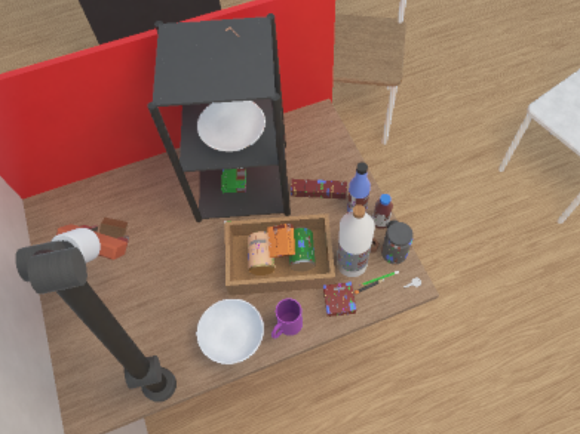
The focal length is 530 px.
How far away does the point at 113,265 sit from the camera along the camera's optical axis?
62.13 inches

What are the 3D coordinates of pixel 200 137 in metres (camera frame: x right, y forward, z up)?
(-0.233, 1.411, 0.210)

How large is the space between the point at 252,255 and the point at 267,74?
1.694ft

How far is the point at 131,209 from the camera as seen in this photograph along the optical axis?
1.670m

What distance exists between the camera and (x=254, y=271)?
1.506 metres

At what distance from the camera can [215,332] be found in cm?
145.4

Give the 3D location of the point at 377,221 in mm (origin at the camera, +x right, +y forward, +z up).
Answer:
(258, 1562, -13)

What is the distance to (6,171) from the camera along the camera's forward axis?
1.584 m

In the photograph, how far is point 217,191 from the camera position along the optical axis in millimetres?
1679

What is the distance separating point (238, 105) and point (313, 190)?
0.346m

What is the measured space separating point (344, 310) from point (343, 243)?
0.663 ft

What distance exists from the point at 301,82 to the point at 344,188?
0.387 m

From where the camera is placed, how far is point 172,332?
4.824 ft

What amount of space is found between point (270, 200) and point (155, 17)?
130.4 centimetres

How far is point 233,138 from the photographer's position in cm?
145.0

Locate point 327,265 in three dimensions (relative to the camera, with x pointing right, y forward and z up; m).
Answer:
(0.108, 1.542, -0.142)

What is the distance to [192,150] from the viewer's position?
1.441 metres
